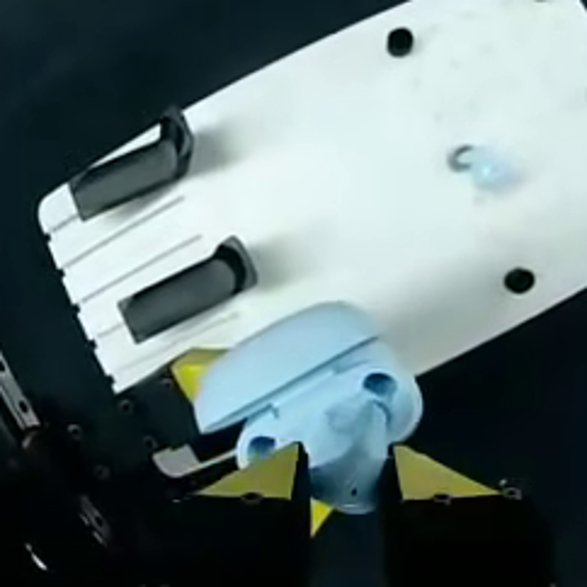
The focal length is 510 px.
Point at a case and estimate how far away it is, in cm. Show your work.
Position in the image: (316, 401)
Opposite edges: (228, 349), (399, 440)
Size in pixels = sqrt((399 - 228)^2 + (440 - 349)^2) = 194 px
Actual size ≈ 4.3 cm
Distance = focal length * actual size / size in pixels = 510 * 4.3 / 194 = 11.3 cm
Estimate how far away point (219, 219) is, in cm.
22.9
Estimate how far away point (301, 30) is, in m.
0.232
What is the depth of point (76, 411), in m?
0.244
